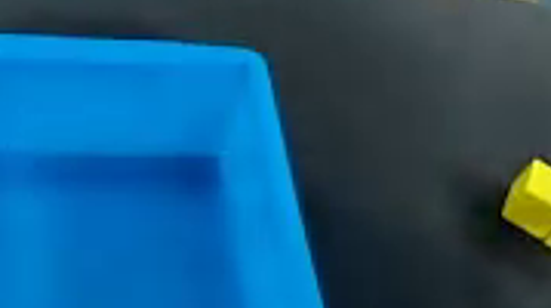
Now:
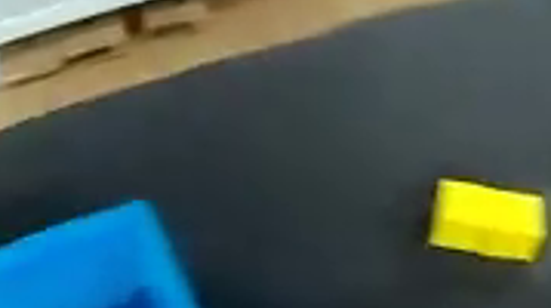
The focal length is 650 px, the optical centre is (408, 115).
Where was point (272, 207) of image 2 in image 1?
[358, 123]
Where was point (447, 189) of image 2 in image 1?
[536, 167]
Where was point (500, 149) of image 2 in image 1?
out of view
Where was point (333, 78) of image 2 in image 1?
[442, 31]
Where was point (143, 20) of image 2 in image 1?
out of view
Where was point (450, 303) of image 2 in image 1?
[505, 274]
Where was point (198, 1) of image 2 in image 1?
out of view
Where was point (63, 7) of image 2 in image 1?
out of view
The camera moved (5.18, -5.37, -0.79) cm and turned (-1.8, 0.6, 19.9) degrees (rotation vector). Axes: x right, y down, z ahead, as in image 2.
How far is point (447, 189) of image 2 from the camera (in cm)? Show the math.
Same point in image 1: (536, 167)
Lens distortion: small
Corrected for the turn = (536, 167) rotated by (1.8, -0.6, -19.9) degrees = (535, 101)
Shift in x = 535 − 447 = 88 px
Pixels from centre = 535 − 408 = 127 px
Depth = (focal length × move right − pixels from centre × move ahead) ÷ shift = (650 × 5.18 − 127 × (-0.79)) ÷ 88 = (3367 − (-100.33)) ÷ 88 = 3467.33 ÷ 88 = 39.4 cm
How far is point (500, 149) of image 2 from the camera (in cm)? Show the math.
Same point in image 1: out of view, so can't triangulate
Depth ≈ 46.1 cm
